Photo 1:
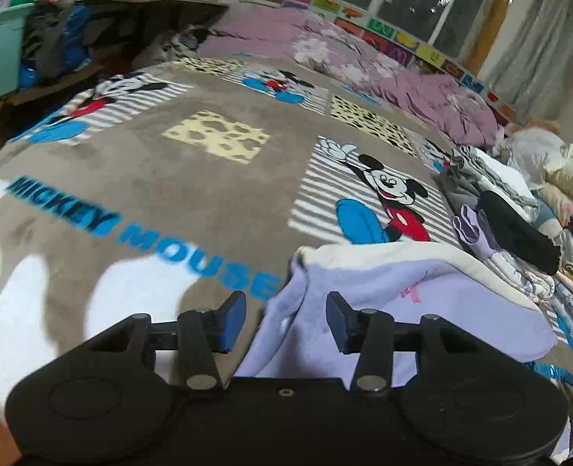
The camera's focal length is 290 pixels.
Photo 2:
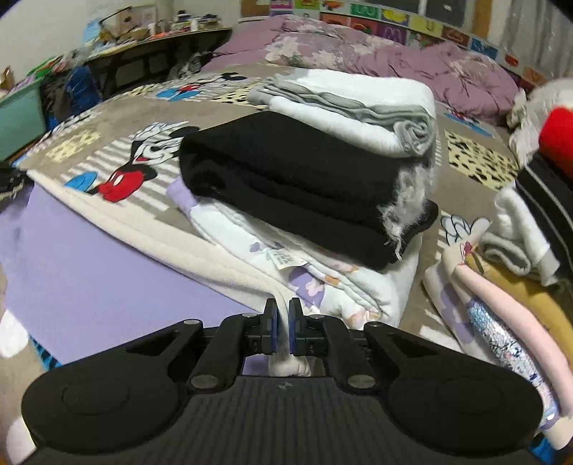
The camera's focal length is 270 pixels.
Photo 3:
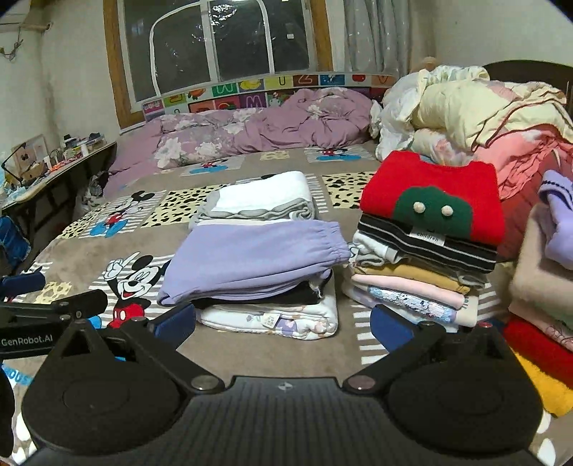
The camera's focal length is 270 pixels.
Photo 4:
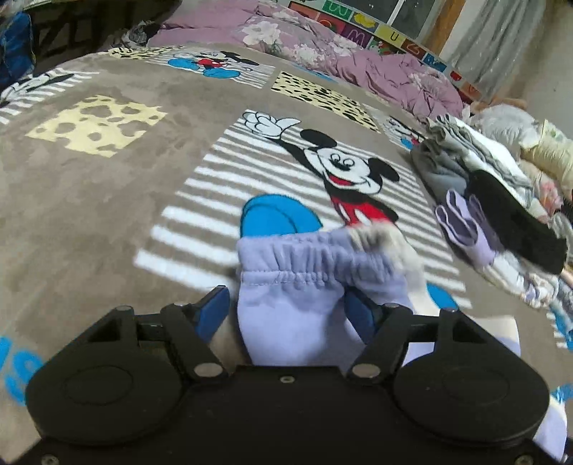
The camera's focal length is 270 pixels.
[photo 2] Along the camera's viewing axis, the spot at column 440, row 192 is 35.2 cm out.
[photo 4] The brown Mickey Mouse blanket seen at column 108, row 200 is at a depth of 15.7 cm.
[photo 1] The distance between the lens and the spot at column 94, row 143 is 29.9 cm.
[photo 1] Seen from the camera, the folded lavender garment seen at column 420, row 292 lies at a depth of 29.3 cm.
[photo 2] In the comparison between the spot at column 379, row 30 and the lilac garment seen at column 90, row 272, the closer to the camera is the lilac garment seen at column 90, row 272.
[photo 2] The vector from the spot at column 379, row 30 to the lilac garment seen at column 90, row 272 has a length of 158.9 cm.
